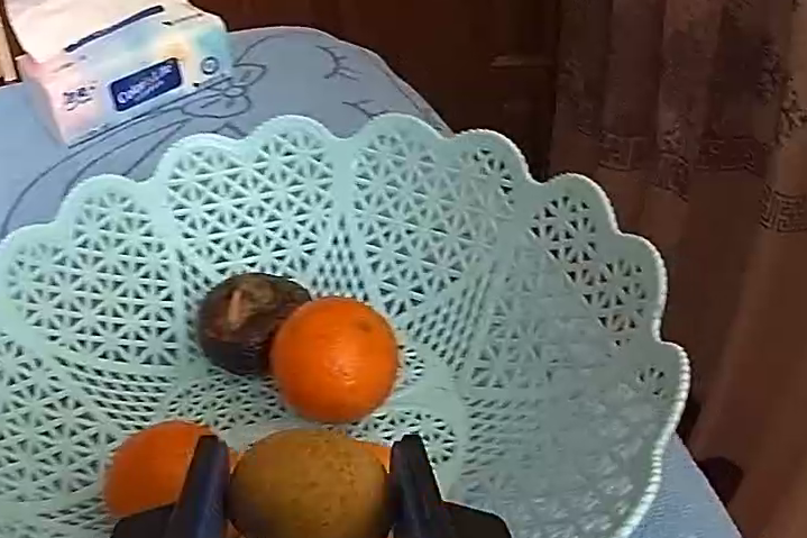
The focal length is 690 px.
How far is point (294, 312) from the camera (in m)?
0.21
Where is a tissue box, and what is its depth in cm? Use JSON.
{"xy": [115, 78], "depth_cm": 40.2}
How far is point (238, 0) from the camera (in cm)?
110.8
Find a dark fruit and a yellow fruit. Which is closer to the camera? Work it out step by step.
Dark fruit: pixel (239, 316), depth ≈ 22.6 cm
Yellow fruit: pixel (308, 493), depth ≈ 10.5 cm
Depths: 10.5 < 22.6
Closer to the camera: yellow fruit
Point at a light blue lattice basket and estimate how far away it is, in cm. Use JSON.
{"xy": [538, 377], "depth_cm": 20.0}
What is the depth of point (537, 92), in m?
1.13
